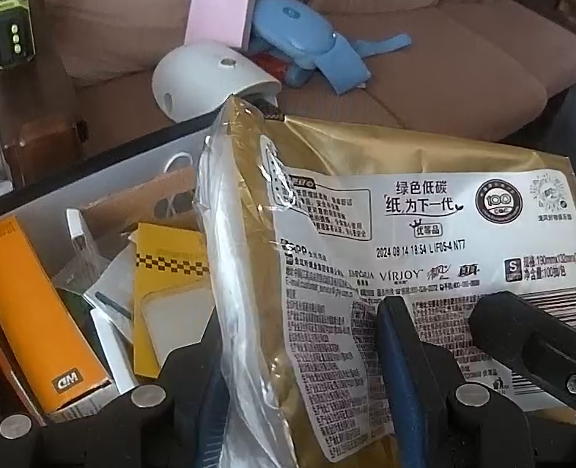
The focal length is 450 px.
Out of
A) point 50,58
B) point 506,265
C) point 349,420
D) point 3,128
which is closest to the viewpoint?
point 349,420

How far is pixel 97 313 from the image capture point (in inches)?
8.59

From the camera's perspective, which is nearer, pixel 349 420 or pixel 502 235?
pixel 349 420

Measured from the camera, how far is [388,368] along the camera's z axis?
100 mm

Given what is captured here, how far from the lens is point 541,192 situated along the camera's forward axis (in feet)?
0.419

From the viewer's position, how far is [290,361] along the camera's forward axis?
0.298ft

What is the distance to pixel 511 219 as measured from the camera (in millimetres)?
127

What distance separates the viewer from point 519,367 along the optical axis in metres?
0.110

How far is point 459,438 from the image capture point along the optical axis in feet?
0.234

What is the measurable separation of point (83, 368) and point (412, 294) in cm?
15.7

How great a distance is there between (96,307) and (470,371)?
179 mm

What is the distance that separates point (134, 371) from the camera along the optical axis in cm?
20.5

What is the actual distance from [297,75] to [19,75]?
0.518 meters

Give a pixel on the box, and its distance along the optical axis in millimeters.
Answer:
(34, 201), 268 millimeters

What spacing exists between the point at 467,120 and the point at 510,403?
3.075 feet

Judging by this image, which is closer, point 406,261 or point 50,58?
point 406,261

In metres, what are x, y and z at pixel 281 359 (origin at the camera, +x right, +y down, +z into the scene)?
(-0.002, 0.026, 0.089)

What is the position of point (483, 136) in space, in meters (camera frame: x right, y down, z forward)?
(0.450, -0.220, 0.958)

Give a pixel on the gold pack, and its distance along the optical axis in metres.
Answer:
(337, 261), 0.115 metres
